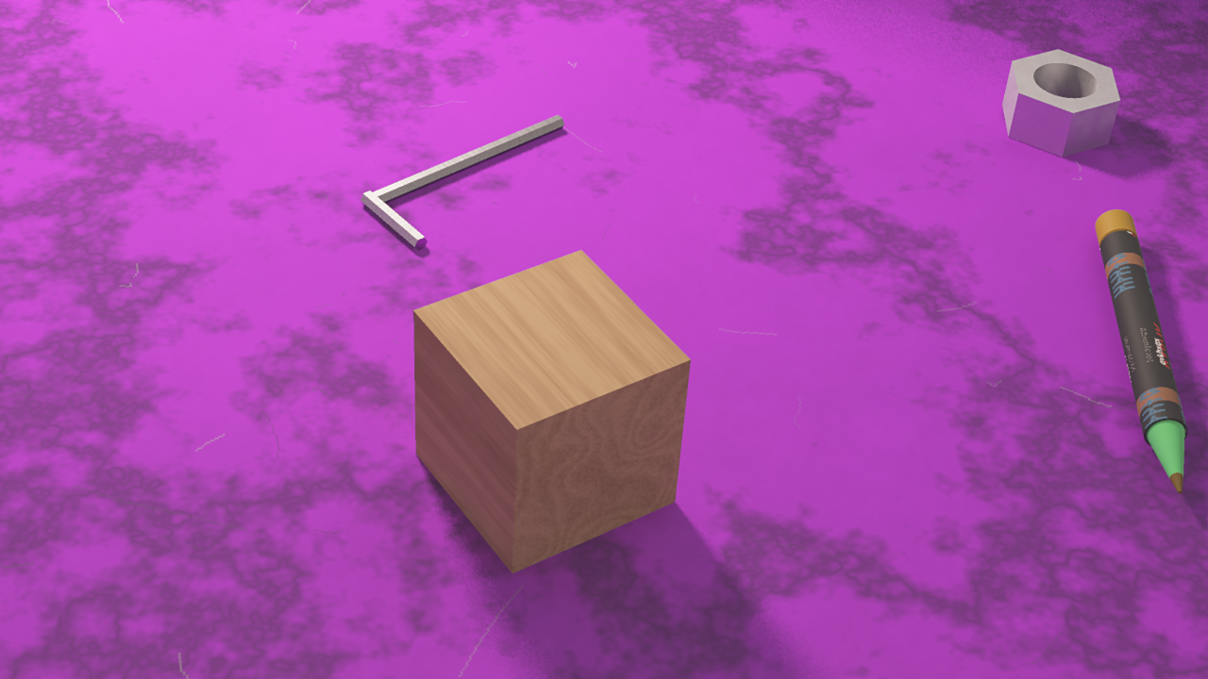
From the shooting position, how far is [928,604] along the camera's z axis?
46.0 centimetres

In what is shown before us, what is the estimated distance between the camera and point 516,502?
44.5 centimetres

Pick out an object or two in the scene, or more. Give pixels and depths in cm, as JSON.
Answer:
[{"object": "block", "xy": [548, 407], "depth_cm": 43.5}, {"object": "hex key", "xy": [446, 171], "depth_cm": 57.8}]

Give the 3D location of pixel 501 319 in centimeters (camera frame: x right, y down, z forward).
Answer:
(-2.4, -0.5, 45.8)

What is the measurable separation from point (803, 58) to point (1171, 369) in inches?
7.21

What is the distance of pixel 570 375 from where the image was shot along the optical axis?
444mm

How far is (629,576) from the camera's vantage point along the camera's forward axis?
0.462 metres

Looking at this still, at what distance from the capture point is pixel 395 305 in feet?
1.751

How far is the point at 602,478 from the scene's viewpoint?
0.458m

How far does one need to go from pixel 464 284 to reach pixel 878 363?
0.387 ft

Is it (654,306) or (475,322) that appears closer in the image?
(475,322)

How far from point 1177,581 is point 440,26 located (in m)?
0.310

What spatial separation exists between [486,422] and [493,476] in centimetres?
1.5

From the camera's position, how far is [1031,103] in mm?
601

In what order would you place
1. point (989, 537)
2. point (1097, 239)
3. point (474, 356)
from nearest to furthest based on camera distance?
1. point (474, 356)
2. point (989, 537)
3. point (1097, 239)

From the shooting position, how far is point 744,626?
0.452 meters

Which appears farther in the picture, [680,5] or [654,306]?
[680,5]

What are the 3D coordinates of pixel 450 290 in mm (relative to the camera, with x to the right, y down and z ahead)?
(-43, -14, 540)
